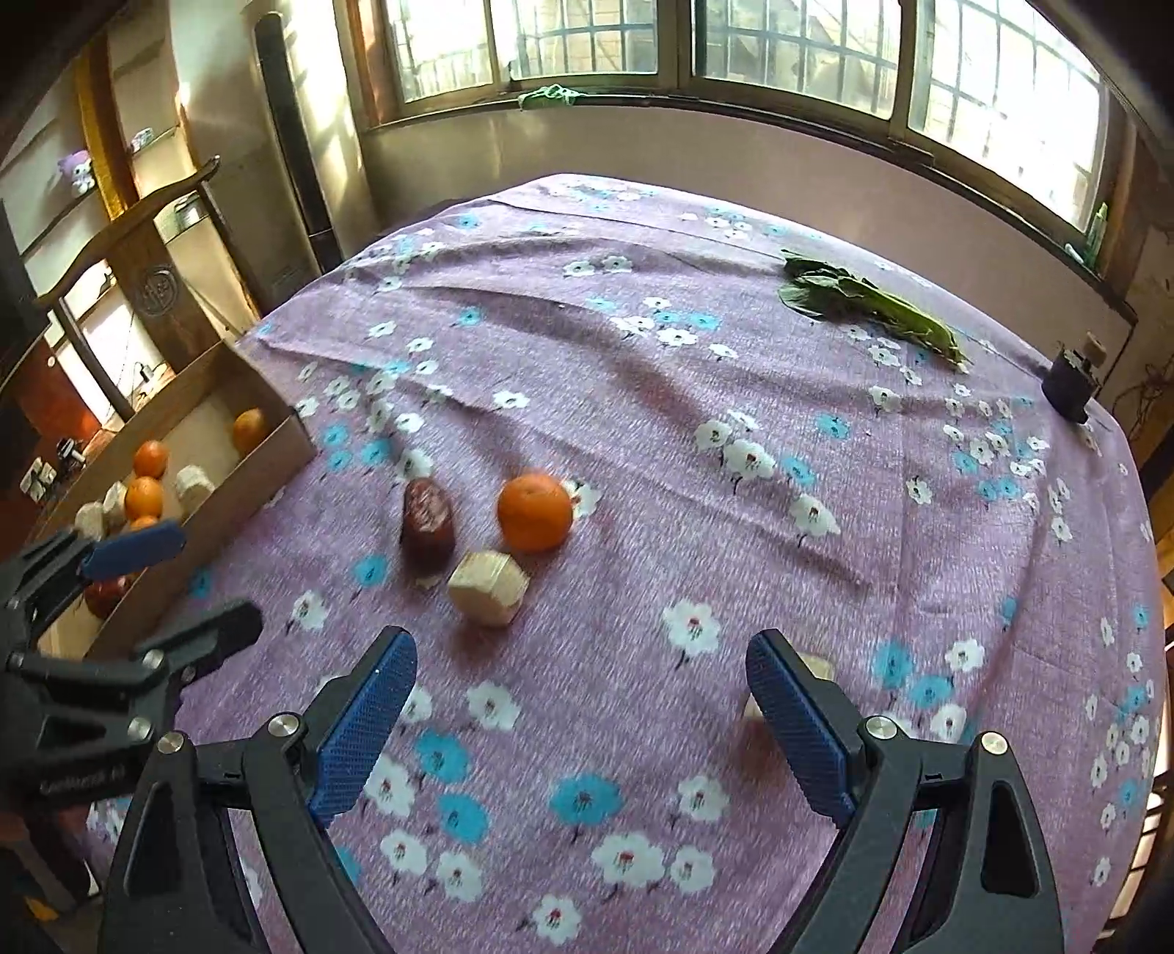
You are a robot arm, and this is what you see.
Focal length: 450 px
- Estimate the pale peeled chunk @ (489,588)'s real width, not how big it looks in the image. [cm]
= 2.9
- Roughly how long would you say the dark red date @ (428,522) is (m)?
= 0.047
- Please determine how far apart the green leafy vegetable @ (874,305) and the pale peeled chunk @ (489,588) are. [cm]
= 37.7
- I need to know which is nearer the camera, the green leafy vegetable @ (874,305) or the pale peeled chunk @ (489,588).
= pale peeled chunk
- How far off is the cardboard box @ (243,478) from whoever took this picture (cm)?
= 20.6
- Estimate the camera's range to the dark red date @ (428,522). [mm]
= 187
